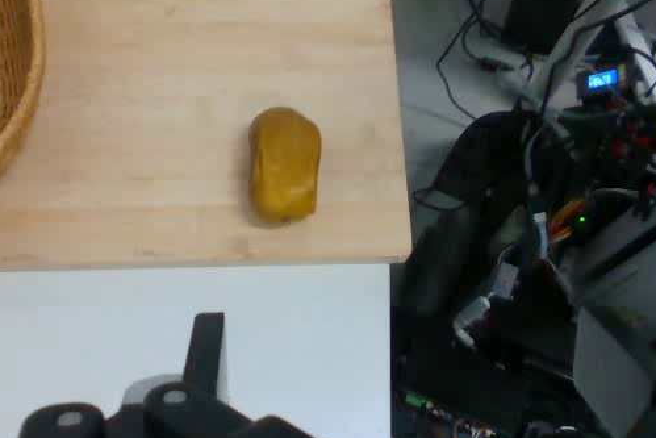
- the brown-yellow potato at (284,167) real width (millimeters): 53
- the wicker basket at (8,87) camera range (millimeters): 646
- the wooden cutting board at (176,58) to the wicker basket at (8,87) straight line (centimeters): 14
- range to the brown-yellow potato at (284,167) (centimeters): 59
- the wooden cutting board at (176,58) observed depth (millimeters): 669
